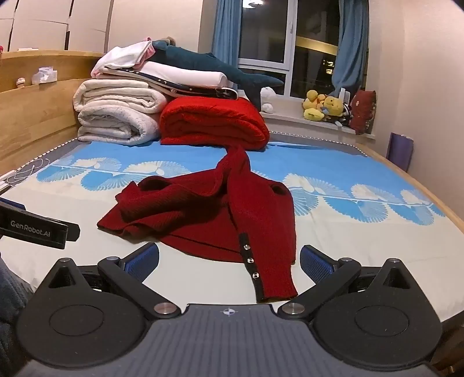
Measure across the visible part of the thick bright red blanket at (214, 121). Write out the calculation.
Physical span ≈ 24.9 cm
Edge pixels: (213, 145), (216, 98)
Apparent span = √((216 - 213)² + (145 - 98)²) = 47 px
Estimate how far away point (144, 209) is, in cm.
46.4
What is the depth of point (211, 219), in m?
0.51
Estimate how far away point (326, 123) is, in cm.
154.7
